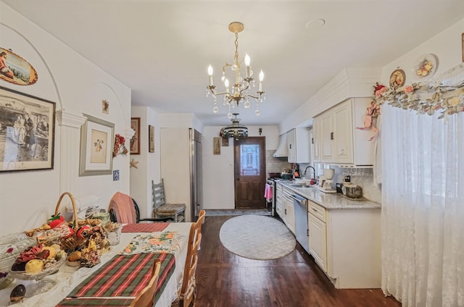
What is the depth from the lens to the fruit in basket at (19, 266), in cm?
93.8
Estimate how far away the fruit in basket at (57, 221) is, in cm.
142.8
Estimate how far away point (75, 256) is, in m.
1.133
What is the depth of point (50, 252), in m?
1.019
